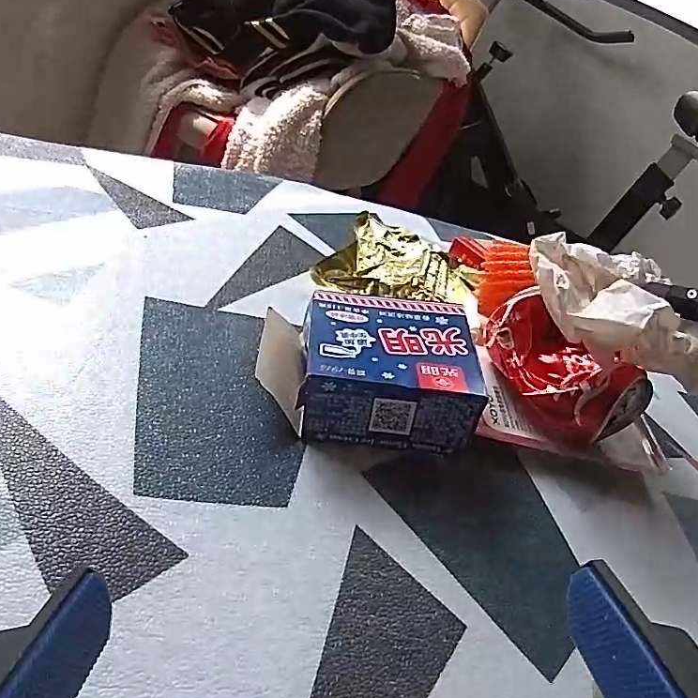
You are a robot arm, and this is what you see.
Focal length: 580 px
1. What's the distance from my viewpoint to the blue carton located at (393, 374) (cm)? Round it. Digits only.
25
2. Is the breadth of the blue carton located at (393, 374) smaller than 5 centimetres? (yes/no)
no
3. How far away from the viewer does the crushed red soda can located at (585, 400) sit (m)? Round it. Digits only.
0.29
